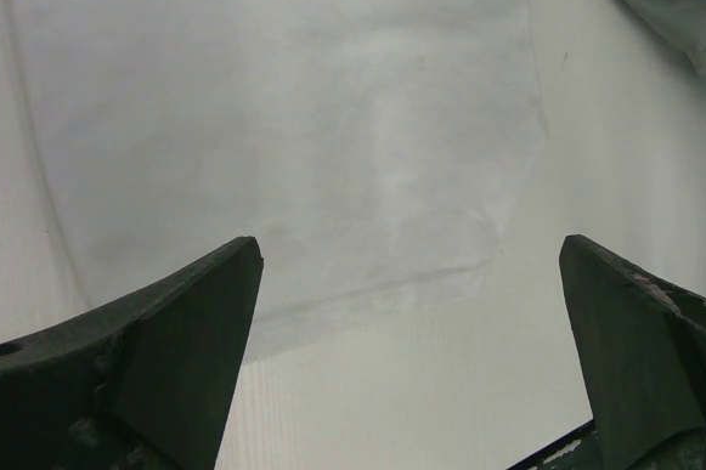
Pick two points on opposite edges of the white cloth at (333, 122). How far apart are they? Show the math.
Actual size ≈ 31.8 cm
Edges: (34, 122), (540, 122)
Size in the image = 540 − 34 = 506 px
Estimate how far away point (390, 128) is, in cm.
32.6
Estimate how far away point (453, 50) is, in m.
0.357
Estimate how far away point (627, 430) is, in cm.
10.3
